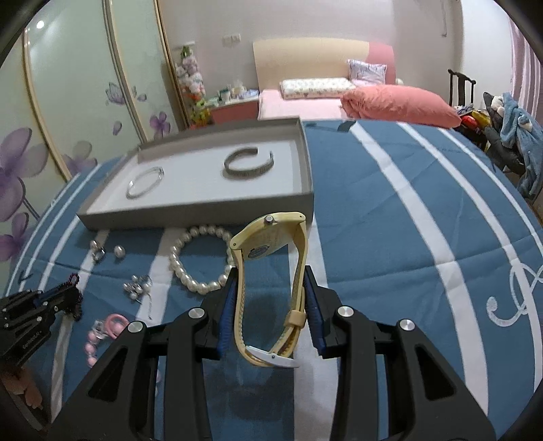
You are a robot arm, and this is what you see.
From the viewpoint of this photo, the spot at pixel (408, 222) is 0.17 m away.
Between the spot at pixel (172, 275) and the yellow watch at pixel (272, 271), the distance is 0.09 m.
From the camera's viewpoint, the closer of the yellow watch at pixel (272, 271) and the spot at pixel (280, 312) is the spot at pixel (280, 312).
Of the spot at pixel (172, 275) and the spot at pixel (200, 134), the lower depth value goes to the spot at pixel (172, 275).
